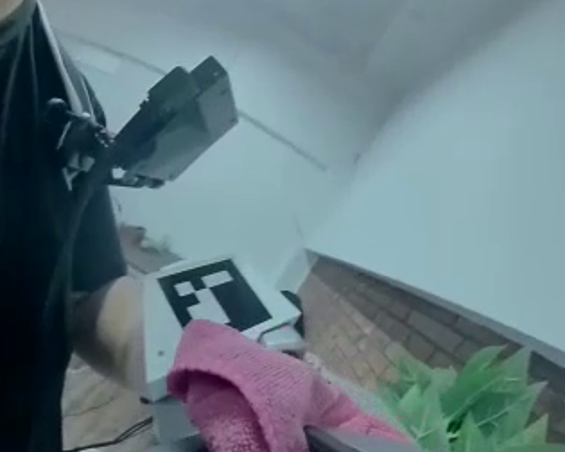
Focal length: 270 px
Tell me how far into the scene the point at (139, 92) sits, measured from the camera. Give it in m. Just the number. 2.54
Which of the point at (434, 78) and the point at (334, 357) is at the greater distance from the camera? point at (434, 78)
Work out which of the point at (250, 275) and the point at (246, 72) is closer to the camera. point at (250, 275)
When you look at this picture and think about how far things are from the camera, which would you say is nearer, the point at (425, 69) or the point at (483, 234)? point at (483, 234)
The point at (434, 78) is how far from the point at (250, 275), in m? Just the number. 2.22
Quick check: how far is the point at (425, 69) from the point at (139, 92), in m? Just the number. 2.59
